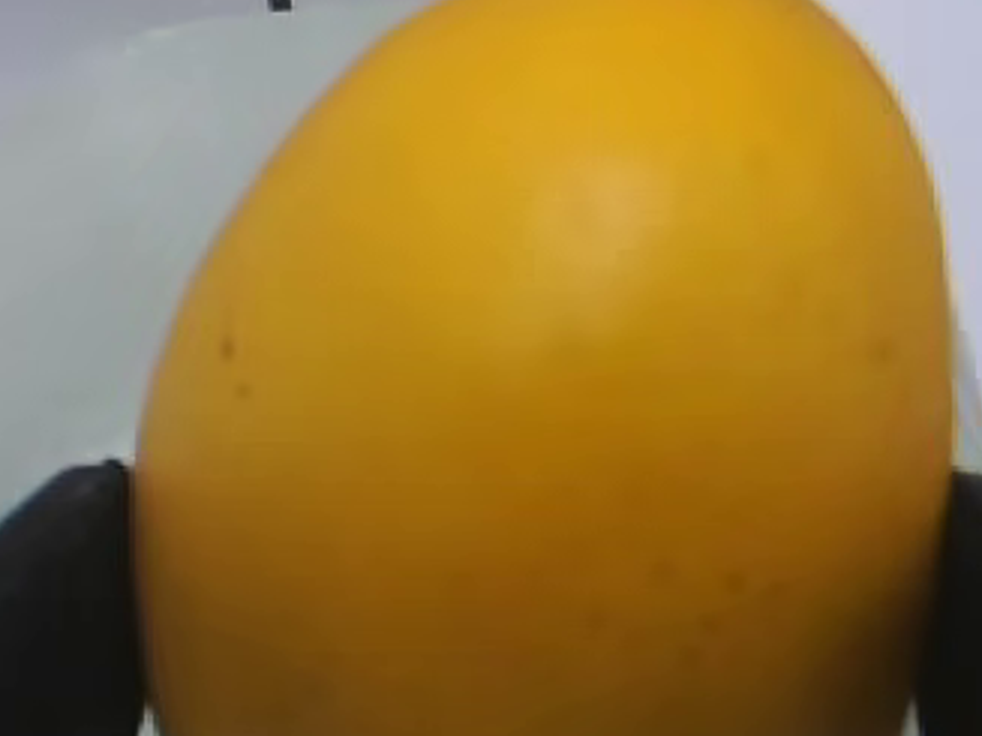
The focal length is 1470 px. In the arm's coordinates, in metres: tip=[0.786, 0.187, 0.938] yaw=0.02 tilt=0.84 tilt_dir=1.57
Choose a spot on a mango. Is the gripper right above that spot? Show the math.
Mango: pixel (557, 386)
Going straight down, the gripper lands at: (529, 619)
Error right in the picture ~ 0.000 m
Error up in the picture ~ 0.006 m
Picture right, in the arm's axes = (cos(yaw), sin(yaw)) = (cos(0.02), sin(0.02)) = (1.000, 0.020)
Picture up, in the arm's axes = (-sin(yaw), cos(yaw)) = (-0.020, 1.000)
Move = error right * picture right + error up * picture up = 0.000 * (1.000, 0.020) + 0.006 * (-0.020, 1.000) = (0.000, 0.006) m
New position = tip + move = (0.786, 0.187) + (0.000, 0.006) = (0.786, 0.193) m
Length of the move = sqrt(0.000**2 + 0.006**2) = 0.006 m
Lined up (within 0.02 m)? 0.006 < 0.02, so yes
